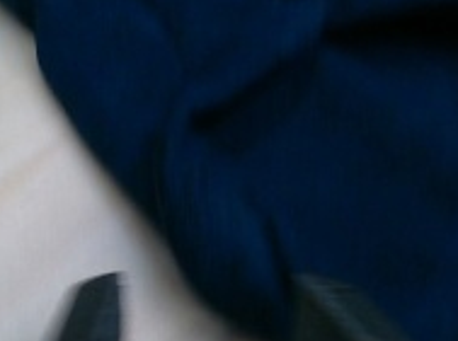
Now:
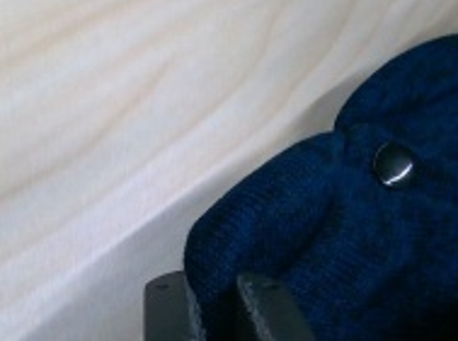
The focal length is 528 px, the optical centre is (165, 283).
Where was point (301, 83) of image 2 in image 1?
out of view
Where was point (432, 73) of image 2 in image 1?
out of view
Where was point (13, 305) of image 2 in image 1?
out of view
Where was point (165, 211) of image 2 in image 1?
out of view
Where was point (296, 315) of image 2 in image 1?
on the gripper
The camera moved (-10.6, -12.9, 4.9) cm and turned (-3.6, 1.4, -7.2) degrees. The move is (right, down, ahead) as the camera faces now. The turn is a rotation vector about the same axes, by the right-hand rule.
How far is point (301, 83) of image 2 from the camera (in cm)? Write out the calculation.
In image 1: out of view, so can't triangulate
Depth ≈ 18.3 cm
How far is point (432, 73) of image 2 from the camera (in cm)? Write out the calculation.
In image 1: out of view, so can't triangulate
Depth ≈ 15.4 cm
